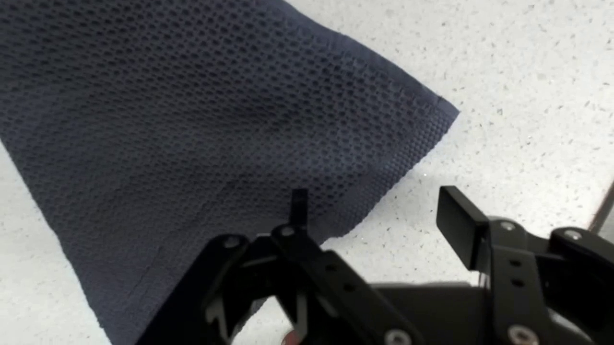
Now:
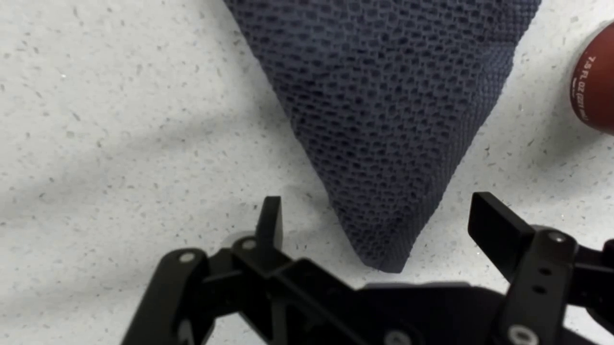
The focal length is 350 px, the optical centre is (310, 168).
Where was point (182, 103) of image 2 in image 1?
[53, 278]
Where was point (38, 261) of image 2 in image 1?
out of view
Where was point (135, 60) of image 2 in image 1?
[30, 252]
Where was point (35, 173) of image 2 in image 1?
out of view
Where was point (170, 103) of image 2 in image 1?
[46, 276]
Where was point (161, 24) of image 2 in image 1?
[49, 243]
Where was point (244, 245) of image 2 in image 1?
on the gripper
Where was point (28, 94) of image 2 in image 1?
out of view
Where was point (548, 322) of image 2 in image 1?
on the gripper
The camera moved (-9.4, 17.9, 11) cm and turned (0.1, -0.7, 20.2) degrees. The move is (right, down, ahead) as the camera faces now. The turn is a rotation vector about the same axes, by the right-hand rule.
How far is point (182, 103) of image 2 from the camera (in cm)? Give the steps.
Match in image 1: (53, 278)
Lens distortion: small
Corrected for the turn = (53, 278) rotated by (-0.1, 0.7, -20.2) degrees = (113, 358)
Shift in y = 358 - 103 = 255 px
Pixels from centre = 358 - 168 = 190 px
Depth = (focal length * move down - pixels from centre * move ahead) / shift = (350 * 17.9 - 190 * 11) / 255 = (6265 - 2090) / 255 = 4175 / 255 = 16.4 cm
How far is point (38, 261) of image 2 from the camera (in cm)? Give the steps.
Match in image 1: out of view, so can't triangulate
Depth by eye ≈ 19.5 cm
